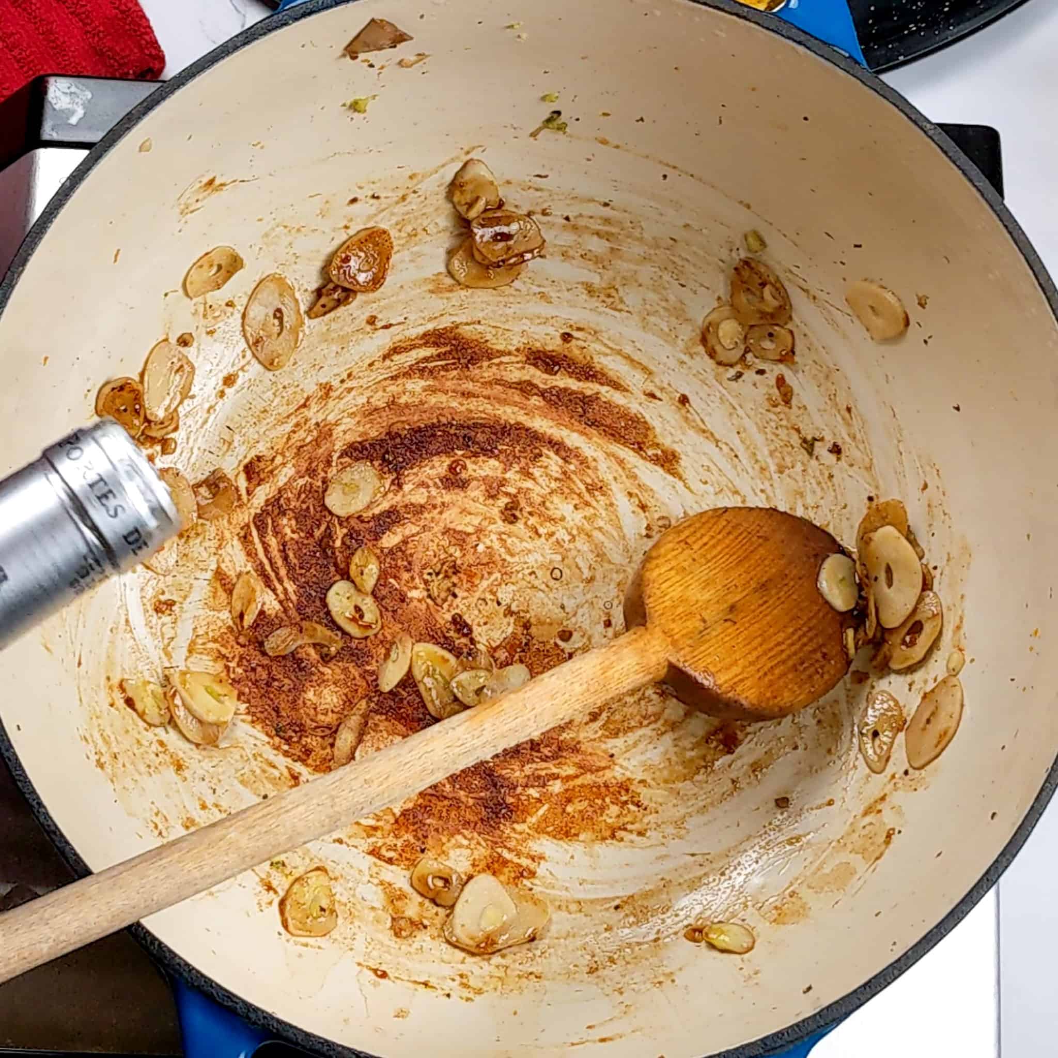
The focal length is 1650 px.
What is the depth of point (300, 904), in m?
0.41
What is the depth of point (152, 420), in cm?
42.3
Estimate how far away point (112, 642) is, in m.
0.41
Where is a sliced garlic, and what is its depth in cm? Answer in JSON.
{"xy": [892, 575], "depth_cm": 41.5}
